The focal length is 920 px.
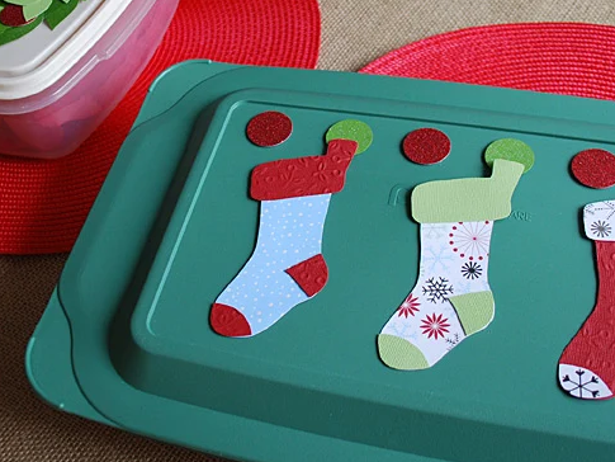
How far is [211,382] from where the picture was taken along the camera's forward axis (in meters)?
0.52

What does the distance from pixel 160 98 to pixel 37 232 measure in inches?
5.6

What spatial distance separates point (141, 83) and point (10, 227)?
0.56ft

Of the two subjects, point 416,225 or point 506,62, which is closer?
point 416,225

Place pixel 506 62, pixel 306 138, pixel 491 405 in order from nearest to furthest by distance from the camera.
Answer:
pixel 491 405
pixel 306 138
pixel 506 62

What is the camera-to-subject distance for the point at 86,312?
0.57m

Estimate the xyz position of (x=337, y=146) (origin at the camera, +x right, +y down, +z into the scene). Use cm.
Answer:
(2, -5, 59)

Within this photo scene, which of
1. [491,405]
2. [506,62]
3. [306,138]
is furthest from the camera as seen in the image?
[506,62]

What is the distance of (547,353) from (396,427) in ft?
0.30

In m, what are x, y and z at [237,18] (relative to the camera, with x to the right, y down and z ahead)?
(-0.06, -0.19, 0.82)

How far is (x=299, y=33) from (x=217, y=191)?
27 centimetres

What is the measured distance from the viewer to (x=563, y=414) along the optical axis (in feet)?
1.59

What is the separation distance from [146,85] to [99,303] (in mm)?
266

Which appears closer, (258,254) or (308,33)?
(258,254)

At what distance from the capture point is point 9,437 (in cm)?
61

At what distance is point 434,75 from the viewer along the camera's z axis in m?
0.74

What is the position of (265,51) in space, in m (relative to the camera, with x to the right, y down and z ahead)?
(-0.04, -0.16, 0.80)

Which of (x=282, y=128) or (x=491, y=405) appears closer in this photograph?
(x=491, y=405)

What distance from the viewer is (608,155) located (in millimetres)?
567

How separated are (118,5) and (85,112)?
91 millimetres

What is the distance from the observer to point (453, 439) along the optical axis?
0.50 metres

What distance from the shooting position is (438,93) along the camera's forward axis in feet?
2.07

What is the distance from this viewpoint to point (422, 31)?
0.79m
